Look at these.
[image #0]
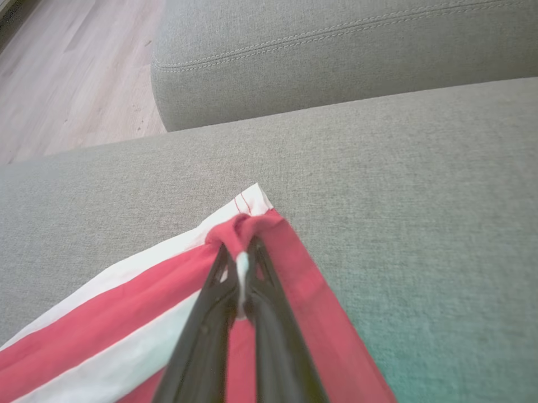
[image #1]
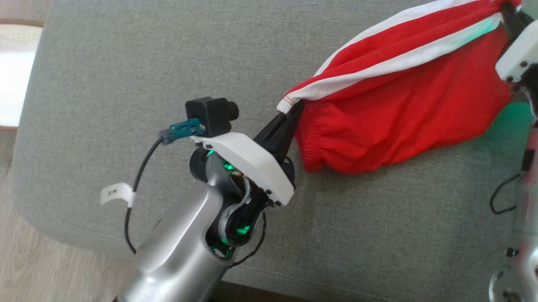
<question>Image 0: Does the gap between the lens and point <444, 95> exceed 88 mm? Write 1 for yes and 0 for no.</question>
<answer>1</answer>
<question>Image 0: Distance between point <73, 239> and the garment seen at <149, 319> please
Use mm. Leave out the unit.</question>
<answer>121</answer>
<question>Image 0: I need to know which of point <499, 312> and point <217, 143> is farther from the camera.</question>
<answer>point <217, 143></answer>
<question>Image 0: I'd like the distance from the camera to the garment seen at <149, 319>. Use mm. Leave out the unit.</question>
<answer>121</answer>
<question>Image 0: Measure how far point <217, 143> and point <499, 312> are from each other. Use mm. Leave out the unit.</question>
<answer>183</answer>
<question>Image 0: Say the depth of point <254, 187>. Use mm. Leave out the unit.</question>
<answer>171</answer>
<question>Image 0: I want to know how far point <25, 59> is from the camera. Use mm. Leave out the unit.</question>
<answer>1613</answer>
